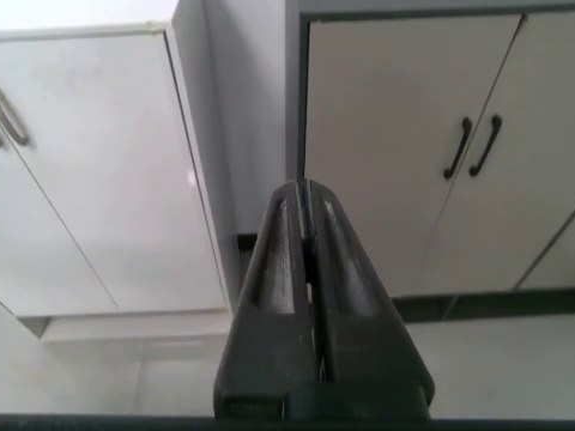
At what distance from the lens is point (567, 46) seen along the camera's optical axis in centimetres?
62.3

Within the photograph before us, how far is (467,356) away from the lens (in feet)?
3.716

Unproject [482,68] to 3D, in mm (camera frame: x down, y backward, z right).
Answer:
(-232, -625, 306)

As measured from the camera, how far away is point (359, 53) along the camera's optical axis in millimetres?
569

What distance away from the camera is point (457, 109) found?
678mm

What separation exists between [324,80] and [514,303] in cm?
104.6

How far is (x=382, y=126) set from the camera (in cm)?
67.9

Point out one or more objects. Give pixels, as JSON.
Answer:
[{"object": "white cabinet", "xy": [73, 168]}]

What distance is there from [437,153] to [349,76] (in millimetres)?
266

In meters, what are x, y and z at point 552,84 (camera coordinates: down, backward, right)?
(-0.224, -0.677, 0.450)

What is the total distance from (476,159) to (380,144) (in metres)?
0.218

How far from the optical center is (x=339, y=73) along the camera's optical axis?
589 millimetres

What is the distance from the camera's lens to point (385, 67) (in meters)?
0.593

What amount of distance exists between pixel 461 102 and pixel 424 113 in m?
0.064

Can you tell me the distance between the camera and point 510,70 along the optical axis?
63.8 centimetres
